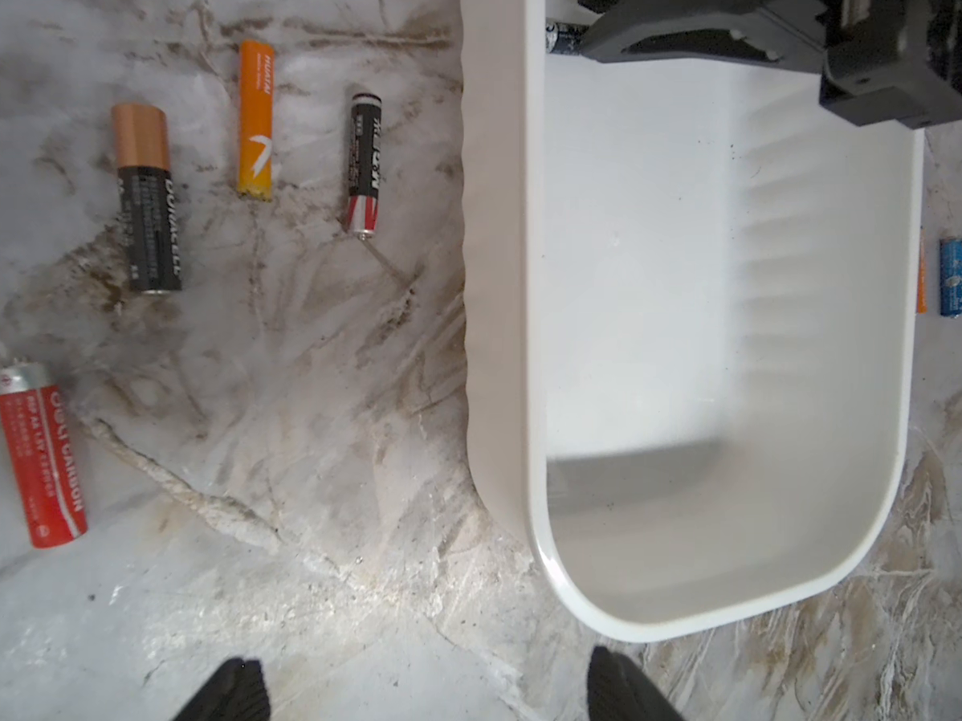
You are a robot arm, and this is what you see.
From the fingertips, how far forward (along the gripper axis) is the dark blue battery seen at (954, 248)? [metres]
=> 0.244 metres or so.
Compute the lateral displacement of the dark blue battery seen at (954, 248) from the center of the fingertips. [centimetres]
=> Around 30.0 centimetres right.
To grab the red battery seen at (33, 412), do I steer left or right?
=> The answer is left.
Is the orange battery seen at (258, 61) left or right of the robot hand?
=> The answer is left.
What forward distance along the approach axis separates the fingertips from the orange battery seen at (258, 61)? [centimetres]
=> The orange battery seen at (258, 61) is 12.4 centimetres ahead.
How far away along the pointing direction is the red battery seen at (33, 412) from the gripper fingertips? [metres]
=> 0.065 metres ahead.
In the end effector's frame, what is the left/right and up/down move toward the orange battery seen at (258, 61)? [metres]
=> To center the orange battery seen at (258, 61) on the tool axis, the gripper moves 0.051 metres left and 0.094 metres up.
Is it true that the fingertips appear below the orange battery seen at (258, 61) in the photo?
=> Yes.
